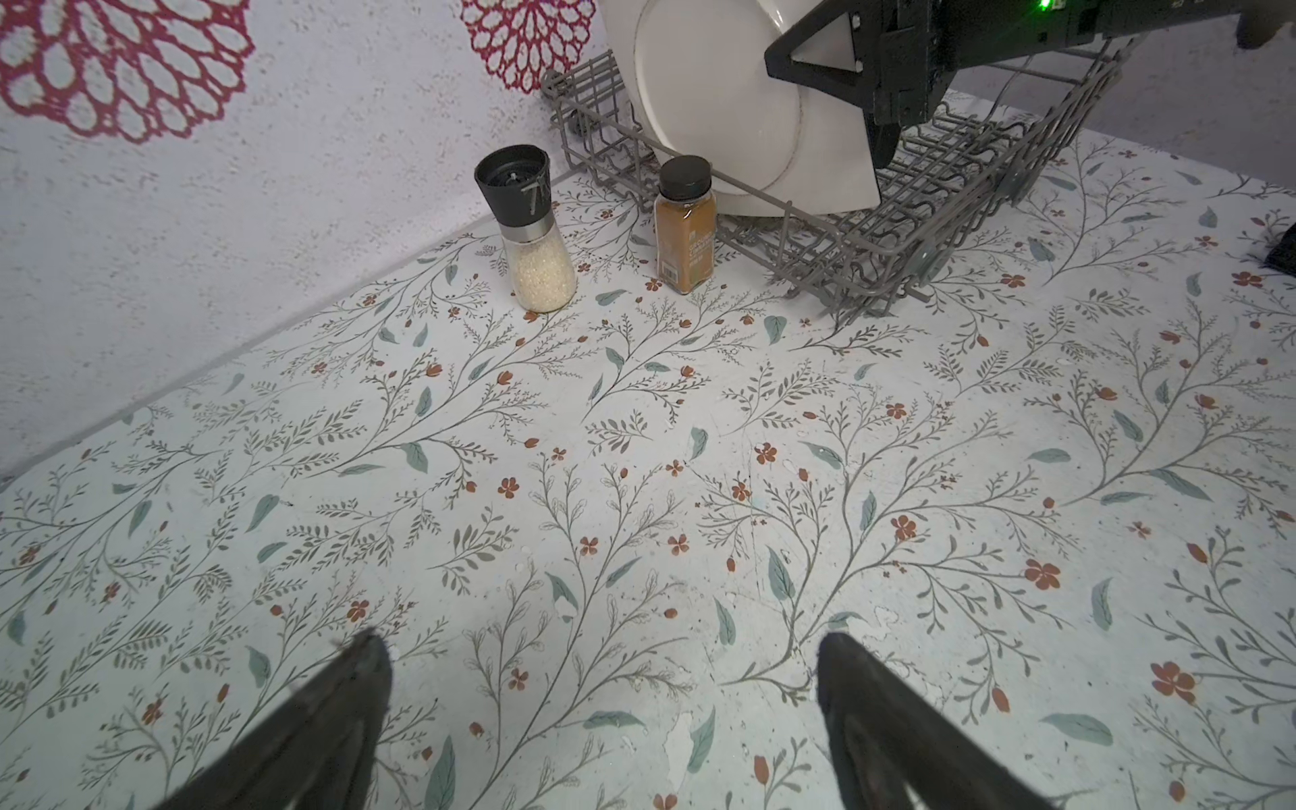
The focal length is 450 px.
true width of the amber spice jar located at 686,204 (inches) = 2.0
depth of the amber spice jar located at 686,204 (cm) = 37.5
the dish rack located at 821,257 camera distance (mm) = 439
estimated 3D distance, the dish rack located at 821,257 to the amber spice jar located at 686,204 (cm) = 15.8
